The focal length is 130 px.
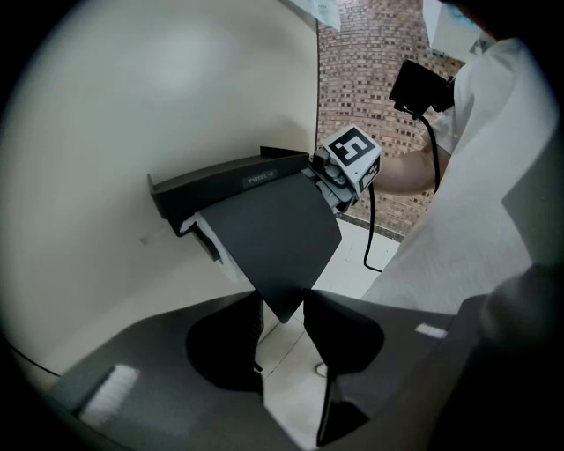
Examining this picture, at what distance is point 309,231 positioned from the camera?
0.12 m

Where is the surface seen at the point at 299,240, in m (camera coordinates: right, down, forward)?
(0.015, 0.015, 0.116)

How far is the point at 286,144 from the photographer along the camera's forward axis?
0.876 ft

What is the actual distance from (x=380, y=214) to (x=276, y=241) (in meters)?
2.60

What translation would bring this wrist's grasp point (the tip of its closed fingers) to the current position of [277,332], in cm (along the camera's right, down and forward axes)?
(-4.7, 83.1, 79.7)

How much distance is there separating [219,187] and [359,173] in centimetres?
16.5

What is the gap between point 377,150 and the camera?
0.14 m

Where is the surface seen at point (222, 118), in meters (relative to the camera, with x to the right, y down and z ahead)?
(-0.084, -0.150, 0.149)

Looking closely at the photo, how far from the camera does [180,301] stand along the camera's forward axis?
0.18 meters

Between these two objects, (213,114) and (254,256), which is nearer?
(254,256)

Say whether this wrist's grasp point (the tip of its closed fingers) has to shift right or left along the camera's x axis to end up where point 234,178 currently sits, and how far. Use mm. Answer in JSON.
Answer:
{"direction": "left", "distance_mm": 47}

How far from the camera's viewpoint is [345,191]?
0.18 m

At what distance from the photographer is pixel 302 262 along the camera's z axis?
11.3cm

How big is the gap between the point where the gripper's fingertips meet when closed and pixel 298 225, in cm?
5.3

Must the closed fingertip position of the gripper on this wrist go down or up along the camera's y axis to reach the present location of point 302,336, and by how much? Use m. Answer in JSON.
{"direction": "down", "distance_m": 0.869}

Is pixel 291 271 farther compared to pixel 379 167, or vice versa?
pixel 379 167

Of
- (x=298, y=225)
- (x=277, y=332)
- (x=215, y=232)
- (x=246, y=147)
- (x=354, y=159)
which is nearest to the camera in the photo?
(x=215, y=232)

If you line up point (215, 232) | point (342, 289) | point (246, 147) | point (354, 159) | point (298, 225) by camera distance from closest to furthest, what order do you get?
1. point (215, 232)
2. point (298, 225)
3. point (354, 159)
4. point (246, 147)
5. point (342, 289)

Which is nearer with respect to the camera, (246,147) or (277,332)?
(246,147)

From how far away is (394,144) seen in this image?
116.4 centimetres

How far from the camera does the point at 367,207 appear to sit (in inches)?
80.59

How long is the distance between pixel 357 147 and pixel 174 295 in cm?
37.1

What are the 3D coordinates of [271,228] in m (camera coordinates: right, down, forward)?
(-0.008, 0.003, 0.108)

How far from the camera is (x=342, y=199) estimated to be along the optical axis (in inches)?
7.27

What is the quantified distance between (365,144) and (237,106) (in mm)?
193

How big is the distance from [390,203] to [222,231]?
258.8cm

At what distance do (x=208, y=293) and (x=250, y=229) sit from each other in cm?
22.9
